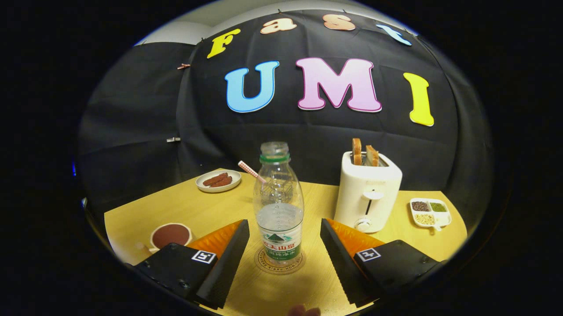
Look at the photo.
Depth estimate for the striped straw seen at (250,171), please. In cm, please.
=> 32.2 cm
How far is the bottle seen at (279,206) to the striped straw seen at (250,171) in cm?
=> 20.9 cm
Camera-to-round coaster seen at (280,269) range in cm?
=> 16.2 cm
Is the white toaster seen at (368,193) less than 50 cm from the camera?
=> yes
